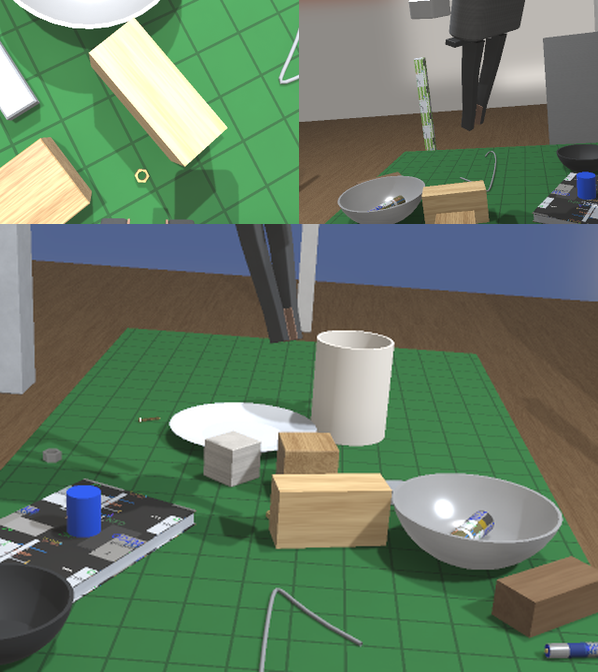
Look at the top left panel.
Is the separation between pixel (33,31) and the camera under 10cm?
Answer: no
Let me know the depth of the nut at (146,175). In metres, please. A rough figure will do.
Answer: Close to 0.30m.
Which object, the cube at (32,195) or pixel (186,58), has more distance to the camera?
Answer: Pixel (186,58) sits farther back.
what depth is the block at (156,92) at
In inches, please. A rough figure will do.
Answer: It's 10in away.
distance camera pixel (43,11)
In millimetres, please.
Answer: 269mm or so.
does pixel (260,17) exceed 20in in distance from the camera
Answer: no
